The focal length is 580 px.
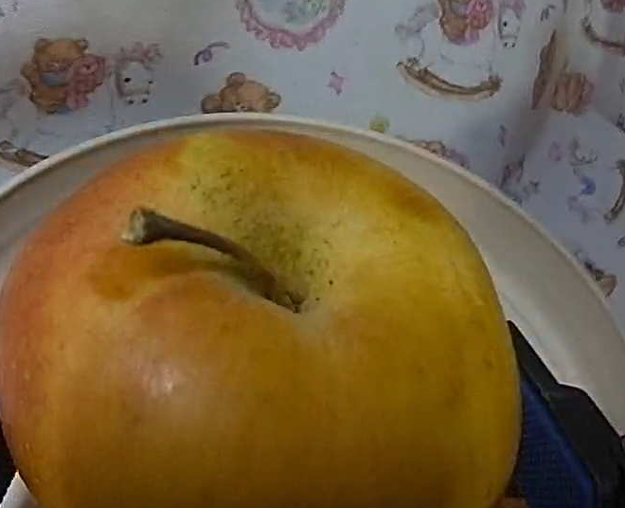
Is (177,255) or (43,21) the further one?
(43,21)

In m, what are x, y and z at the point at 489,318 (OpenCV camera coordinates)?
(0.027, 0.010, 0.087)

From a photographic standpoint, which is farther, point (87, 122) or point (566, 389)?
point (87, 122)

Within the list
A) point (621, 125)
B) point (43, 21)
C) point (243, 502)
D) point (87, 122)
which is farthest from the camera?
point (621, 125)

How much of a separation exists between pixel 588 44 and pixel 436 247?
23.3cm

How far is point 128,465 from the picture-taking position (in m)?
0.067

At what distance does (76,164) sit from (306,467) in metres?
0.111

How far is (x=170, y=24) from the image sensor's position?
5.79 inches

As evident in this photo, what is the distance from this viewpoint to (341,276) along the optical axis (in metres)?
0.082

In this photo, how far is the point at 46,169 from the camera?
14.0cm

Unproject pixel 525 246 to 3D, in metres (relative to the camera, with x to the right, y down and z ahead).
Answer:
(0.062, -0.001, 0.161)

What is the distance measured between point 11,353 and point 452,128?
0.168 m

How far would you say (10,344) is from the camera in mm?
76

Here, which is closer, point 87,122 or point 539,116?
point 87,122

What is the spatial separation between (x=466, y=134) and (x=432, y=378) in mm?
147

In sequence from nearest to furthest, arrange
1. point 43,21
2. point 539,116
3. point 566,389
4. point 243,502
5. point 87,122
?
point 243,502 → point 566,389 → point 43,21 → point 87,122 → point 539,116

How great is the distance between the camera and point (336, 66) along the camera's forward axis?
0.181 meters

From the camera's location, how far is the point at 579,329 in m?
0.150

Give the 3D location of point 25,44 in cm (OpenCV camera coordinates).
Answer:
(-7.2, -5.1, 12.6)

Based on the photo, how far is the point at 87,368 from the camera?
6.9 centimetres

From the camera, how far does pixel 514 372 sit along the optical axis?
0.089 meters

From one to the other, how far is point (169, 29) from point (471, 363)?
4.71 inches

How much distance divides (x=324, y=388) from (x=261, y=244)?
0.92 inches
